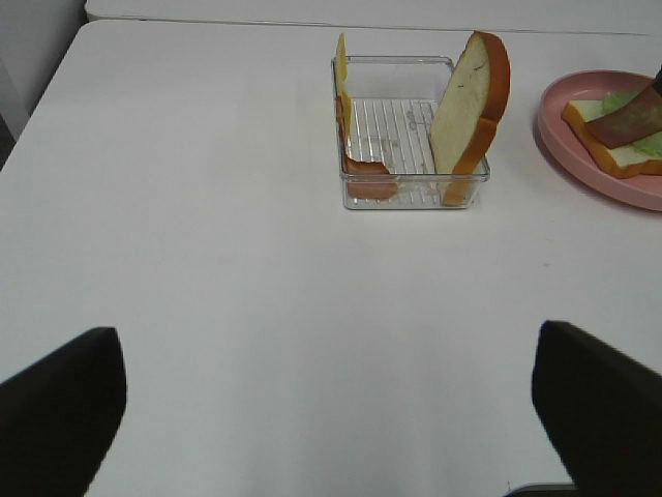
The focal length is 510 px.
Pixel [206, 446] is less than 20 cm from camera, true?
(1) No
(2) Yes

1

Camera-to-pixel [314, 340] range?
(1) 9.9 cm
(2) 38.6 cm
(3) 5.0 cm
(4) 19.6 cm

2

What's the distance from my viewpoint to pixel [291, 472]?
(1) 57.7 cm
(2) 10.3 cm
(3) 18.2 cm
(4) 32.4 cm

4

